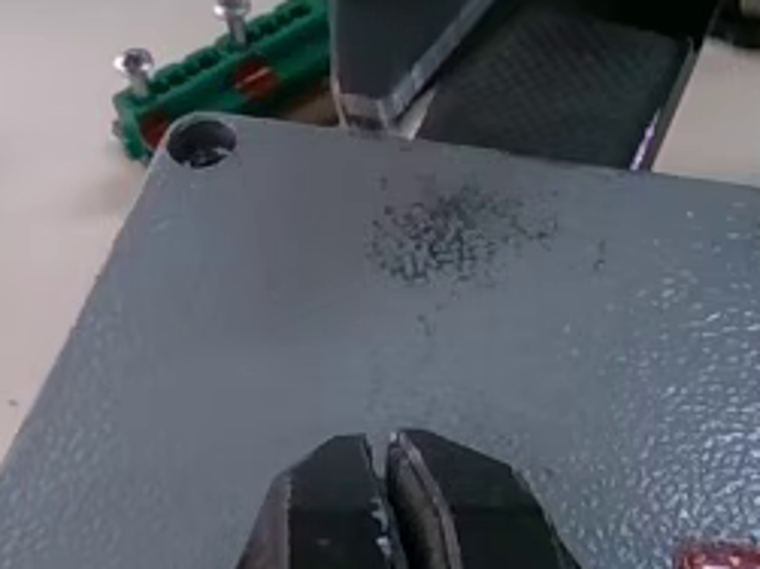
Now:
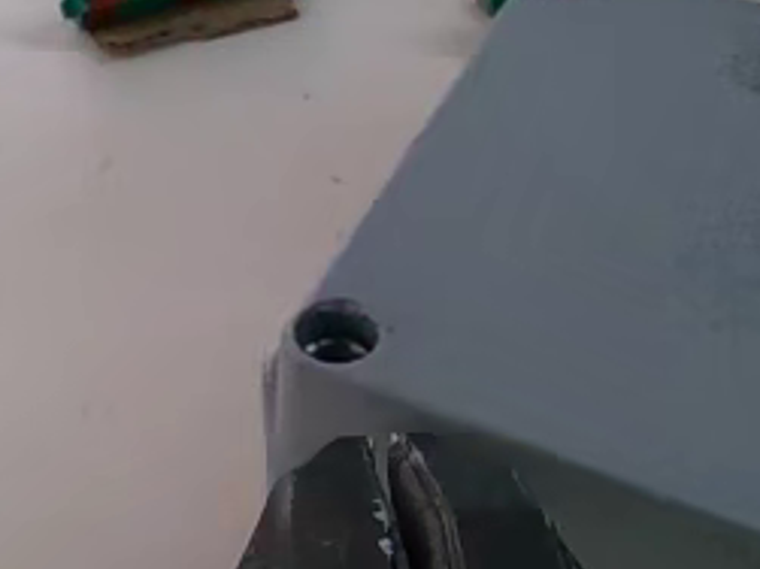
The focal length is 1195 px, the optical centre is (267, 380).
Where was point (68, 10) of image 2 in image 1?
out of view
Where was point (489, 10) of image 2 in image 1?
[131, 156]
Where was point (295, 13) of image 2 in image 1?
out of view
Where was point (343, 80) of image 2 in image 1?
[2, 278]
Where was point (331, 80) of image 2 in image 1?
out of view
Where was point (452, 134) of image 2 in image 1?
[17, 498]
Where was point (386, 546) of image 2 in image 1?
on the gripper
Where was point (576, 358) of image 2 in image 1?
out of view
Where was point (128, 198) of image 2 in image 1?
out of view
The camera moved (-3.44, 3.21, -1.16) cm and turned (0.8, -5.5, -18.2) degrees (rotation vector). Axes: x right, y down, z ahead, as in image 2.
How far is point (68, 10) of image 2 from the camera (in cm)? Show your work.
Same point in image 1: out of view, so can't triangulate
Estimated depth ≈ 23.6 cm
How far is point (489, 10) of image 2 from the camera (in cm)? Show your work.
Same point in image 1: (131, 156)
Lens distortion: small
With the camera's turn undone = (131, 156) rotated by (-0.8, 5.5, 18.2) degrees = (318, 161)
Shift in x = 318 - 489 = -171 px
Pixels from centre = 318 - 267 = 51 px
Depth = (focal length · move right - pixels from centre · move ahead) / shift = (1195 · (-3.44) - 51 · (-1.16)) / (-171) = (-4110.8 - (-59.16)) / (-171) = -4051.64 / (-171) = 23.7 cm
